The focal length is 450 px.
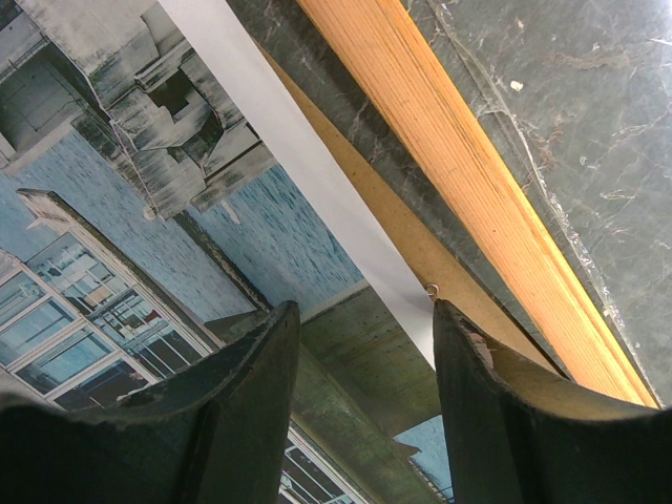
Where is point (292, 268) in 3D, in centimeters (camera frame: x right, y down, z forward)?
(-1.4, 0.5, 14.6)

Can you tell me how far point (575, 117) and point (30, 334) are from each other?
18.8 cm

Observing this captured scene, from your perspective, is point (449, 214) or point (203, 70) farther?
point (449, 214)

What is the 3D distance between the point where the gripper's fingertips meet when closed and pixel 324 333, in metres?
0.018

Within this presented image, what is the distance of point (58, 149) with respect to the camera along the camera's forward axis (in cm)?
13.1

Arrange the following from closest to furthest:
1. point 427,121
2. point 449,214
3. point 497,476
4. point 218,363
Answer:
point 497,476
point 218,363
point 427,121
point 449,214

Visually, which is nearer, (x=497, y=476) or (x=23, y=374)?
(x=497, y=476)

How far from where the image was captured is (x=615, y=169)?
0.440 feet

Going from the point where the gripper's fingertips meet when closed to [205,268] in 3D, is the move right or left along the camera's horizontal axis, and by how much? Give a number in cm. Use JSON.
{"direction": "left", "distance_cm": 5.0}

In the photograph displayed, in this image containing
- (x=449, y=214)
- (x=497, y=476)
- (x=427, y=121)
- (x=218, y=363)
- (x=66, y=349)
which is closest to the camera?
(x=497, y=476)

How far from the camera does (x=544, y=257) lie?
0.423ft

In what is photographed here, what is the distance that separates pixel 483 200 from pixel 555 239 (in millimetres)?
41

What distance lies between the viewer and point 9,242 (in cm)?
14.4

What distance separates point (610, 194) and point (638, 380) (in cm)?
7.6

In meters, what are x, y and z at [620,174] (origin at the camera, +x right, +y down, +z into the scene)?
(0.089, -0.024, 0.135)

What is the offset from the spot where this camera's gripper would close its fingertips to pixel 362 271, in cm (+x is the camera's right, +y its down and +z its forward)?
(-0.1, -1.3, -0.3)

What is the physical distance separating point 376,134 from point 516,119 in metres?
0.041

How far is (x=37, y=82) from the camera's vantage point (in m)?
0.124

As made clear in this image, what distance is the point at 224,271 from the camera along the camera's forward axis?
0.147m

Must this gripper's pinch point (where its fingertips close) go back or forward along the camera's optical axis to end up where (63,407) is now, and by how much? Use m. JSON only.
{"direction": "forward", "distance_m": 0.025}

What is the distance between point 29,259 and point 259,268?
0.070m

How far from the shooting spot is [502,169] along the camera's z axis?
123 mm

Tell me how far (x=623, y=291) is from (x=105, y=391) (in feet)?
0.621

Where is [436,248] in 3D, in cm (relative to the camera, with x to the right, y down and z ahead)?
(3.2, -0.1, 14.2)

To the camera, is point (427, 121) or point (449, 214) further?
point (449, 214)

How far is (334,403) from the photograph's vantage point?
17.1 centimetres

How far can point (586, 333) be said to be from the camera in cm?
14.1
